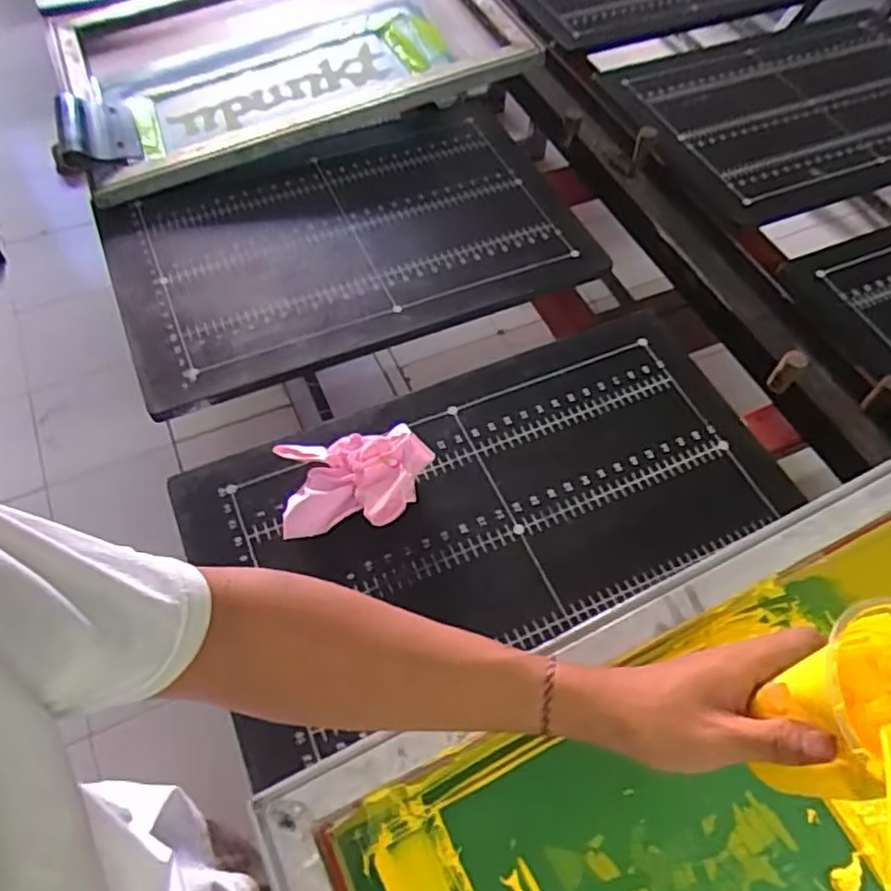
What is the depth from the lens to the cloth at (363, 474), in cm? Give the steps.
Opposite edges: (283, 538), (432, 452)
True span across the line of sight ≈ 17.4 cm
Span in pixels = √((432 − 283)² + (538 − 452)²) = 172 px
Focal length ≈ 700 px
Distance from the camera = focal length × true span / span in pixels = 700 × 17.4 / 172 = 70.8 cm
